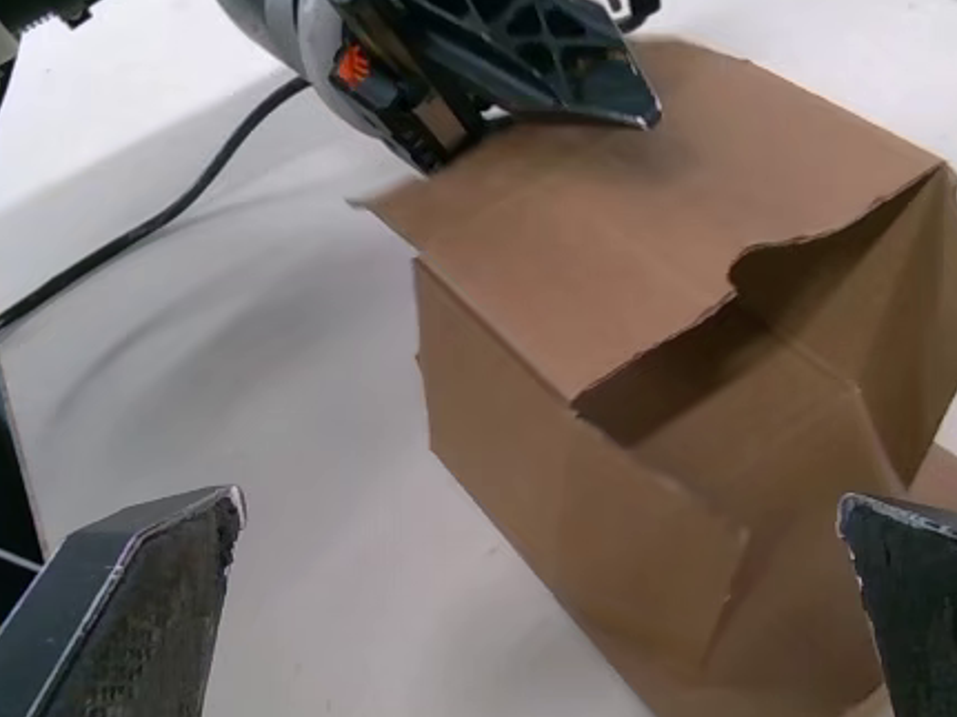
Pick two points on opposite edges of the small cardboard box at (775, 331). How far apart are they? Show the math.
Actual size ≈ 12.3 cm
Edge pixels: (517, 547), (955, 181)
Size in pixels = √((955 − 517)² + (547 − 181)²) = 571 px
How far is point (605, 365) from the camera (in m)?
0.159
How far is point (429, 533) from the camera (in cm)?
23.3
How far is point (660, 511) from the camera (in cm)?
16.2
